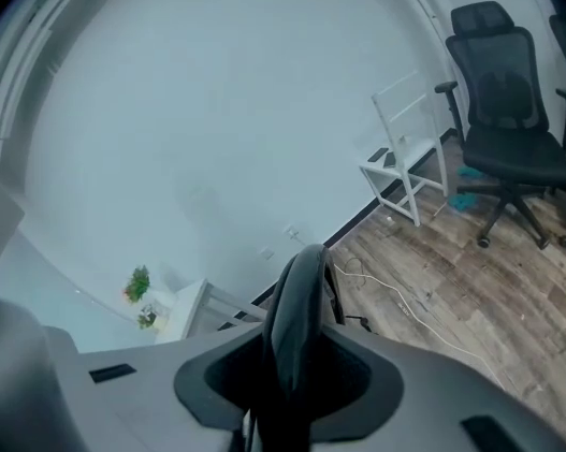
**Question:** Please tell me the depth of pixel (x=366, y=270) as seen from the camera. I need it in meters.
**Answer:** 0.995

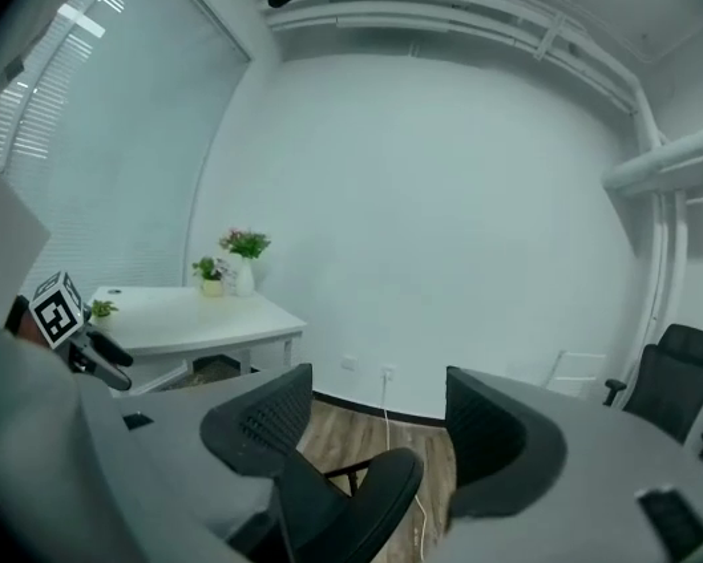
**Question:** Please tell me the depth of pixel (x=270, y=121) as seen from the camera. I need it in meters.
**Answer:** 1.221

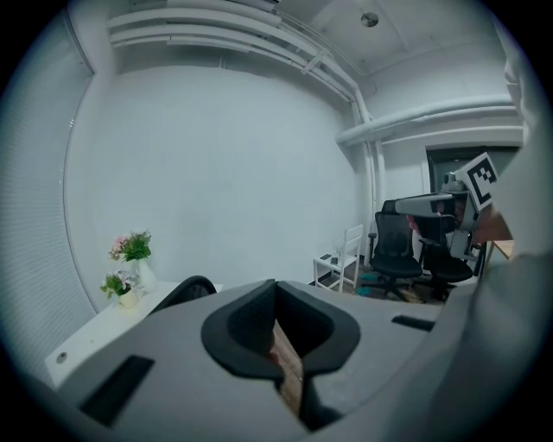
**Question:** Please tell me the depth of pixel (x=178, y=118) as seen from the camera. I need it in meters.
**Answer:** 0.744

